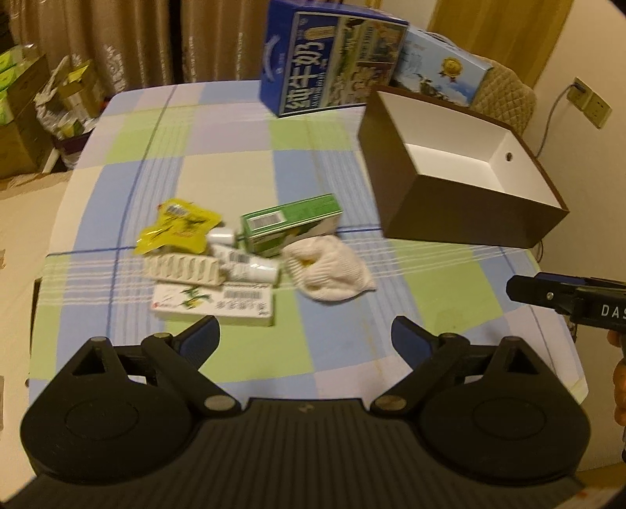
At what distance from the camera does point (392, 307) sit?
34.1 centimetres

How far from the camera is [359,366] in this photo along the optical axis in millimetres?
293

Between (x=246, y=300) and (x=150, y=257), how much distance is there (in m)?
0.112

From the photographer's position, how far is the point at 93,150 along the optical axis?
41.0cm

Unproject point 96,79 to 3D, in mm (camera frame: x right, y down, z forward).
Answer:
(-800, -645, 754)

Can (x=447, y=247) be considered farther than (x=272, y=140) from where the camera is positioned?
No

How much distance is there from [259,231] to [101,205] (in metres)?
0.260

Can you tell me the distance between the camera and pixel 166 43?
1060 mm

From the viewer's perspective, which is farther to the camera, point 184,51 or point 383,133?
point 184,51

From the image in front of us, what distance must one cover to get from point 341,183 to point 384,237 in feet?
0.370

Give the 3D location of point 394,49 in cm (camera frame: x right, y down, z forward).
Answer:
(19.1, -42.9, 50.3)

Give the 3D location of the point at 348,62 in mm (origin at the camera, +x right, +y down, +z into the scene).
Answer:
(82, -366, 486)

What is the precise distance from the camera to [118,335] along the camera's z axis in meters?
0.264

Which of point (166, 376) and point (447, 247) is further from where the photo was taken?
point (447, 247)

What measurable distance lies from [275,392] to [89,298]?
0.248 m

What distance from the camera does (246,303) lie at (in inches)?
11.38

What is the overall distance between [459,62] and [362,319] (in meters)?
0.569

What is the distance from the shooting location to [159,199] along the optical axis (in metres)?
0.377

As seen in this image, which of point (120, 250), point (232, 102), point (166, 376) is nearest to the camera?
point (166, 376)

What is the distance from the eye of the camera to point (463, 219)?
0.368m

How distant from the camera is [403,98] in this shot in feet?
1.505

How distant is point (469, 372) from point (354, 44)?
57.1 centimetres

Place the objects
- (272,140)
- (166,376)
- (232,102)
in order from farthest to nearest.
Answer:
(232,102) → (272,140) → (166,376)
